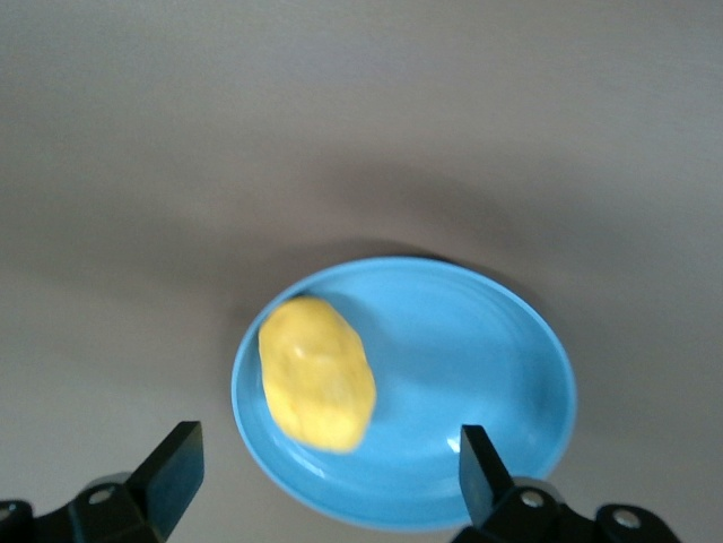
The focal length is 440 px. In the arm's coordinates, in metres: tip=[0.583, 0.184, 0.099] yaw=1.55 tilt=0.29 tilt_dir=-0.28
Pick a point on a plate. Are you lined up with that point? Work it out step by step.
Plate: at (475, 362)
Where the gripper would land: (351, 340)
Gap right in the picture ≈ 0.071 m
Gap up in the picture ≈ -0.031 m
Picture right, in the arm's axes = (cos(yaw), sin(yaw)) = (cos(1.55), sin(1.55)) = (0.021, 1.000)
Picture up, in the arm's axes = (-sin(yaw), cos(yaw)) = (-1.000, 0.021)
Move = gap right × picture right + gap up × picture up = 0.071 × (0.021, 1.000) + (-0.031) × (-1.000, 0.021) = (0.032, 0.070) m
Goal = tip + move = (0.583, 0.184) + (0.032, 0.070) = (0.615, 0.254) m
Distance to move = √(0.032² + 0.070²) = 0.077 m
Lined up (within 0.02 m)? 0.077 ≥ 0.02, so no
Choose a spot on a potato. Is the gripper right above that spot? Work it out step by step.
Potato: at (318, 373)
Where the gripper would land: (351, 340)
Gap right in the picture ≈ -0.016 m
Gap up in the picture ≈ -0.011 m
Picture right, in the arm's axes = (cos(yaw), sin(yaw)) = (cos(1.55), sin(1.55)) = (0.021, 1.000)
Picture up, in the arm's axes = (-sin(yaw), cos(yaw)) = (-1.000, 0.021)
Move = gap right × picture right + gap up × picture up = -0.016 × (0.021, 1.000) + (-0.011) × (-1.000, 0.021) = (0.011, -0.016) m
Goal = tip + move = (0.583, 0.184) + (0.011, -0.016) = (0.594, 0.168) m
Distance to move = √(0.011² + (-0.016)²) = 0.019 m
Lined up (within 0.02 m)? 0.019 < 0.02, so yes
